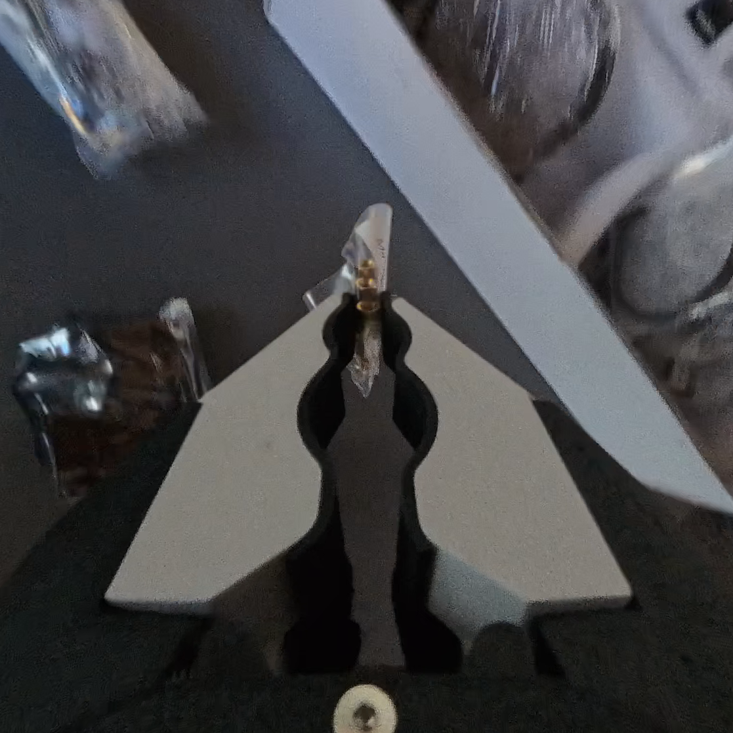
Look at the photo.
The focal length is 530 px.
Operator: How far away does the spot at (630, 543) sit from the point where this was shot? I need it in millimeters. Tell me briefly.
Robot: It's roughly 70 mm from the lens.
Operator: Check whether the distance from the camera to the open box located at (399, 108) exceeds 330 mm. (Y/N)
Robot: N
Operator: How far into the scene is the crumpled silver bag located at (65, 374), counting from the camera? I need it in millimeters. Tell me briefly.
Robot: Around 226 mm.
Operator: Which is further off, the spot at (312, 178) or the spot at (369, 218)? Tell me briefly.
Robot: That would be the spot at (312, 178).
